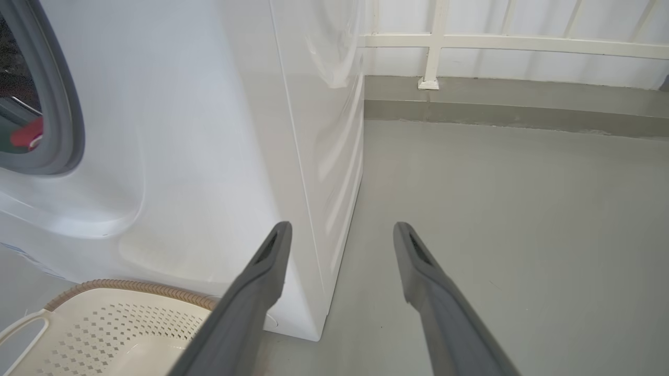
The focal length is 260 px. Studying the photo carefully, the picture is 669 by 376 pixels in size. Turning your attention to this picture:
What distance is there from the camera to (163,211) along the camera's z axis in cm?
21.9

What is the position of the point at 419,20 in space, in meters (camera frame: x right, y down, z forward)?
(0.320, -0.700, 0.923)

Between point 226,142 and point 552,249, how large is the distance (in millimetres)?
645

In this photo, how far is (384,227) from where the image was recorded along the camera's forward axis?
23.02 inches

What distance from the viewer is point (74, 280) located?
0.471 m

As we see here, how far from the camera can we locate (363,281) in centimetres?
49.3

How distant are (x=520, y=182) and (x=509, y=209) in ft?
0.402

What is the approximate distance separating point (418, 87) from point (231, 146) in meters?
1.012

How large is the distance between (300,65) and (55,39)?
154 millimetres

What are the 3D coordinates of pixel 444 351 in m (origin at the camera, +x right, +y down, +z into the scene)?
(0.027, 0.035, 0.062)

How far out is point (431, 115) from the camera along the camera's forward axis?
0.917m

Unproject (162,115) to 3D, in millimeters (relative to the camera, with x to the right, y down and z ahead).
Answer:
(-98, -54, 145)

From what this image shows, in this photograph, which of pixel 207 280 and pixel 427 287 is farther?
pixel 207 280

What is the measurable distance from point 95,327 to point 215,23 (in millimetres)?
497

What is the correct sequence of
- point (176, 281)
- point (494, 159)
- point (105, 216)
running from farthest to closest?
point (494, 159) → point (176, 281) → point (105, 216)

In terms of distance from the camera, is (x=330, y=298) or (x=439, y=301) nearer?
(x=439, y=301)

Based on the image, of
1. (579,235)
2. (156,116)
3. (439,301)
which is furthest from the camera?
(579,235)

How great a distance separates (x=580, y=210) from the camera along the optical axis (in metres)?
0.585

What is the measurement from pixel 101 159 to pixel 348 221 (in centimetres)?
41.1

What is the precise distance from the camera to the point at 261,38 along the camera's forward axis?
13.2 centimetres

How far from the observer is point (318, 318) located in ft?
1.214

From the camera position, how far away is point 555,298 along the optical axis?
44.2 cm

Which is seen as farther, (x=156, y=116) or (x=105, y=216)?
(x=105, y=216)
